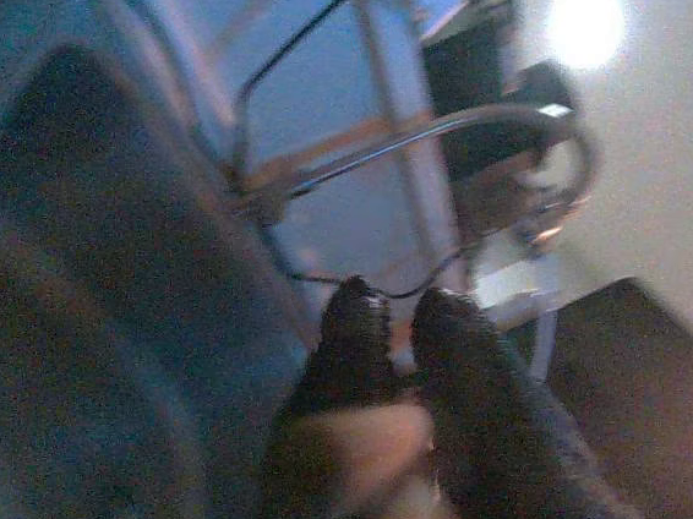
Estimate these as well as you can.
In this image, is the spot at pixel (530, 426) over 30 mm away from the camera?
Yes
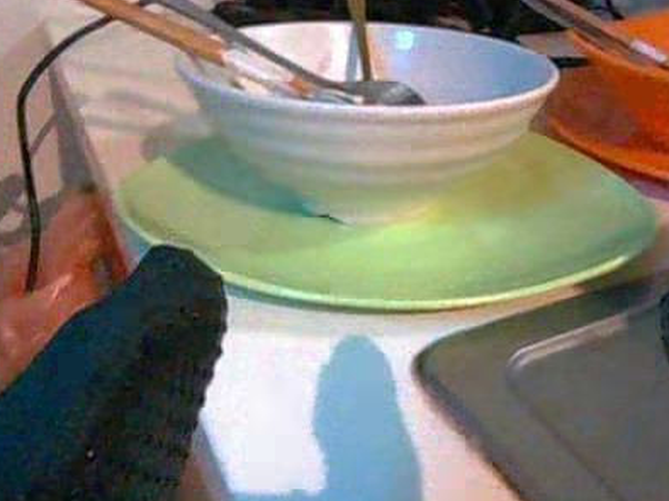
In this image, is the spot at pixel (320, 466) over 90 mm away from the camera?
Yes
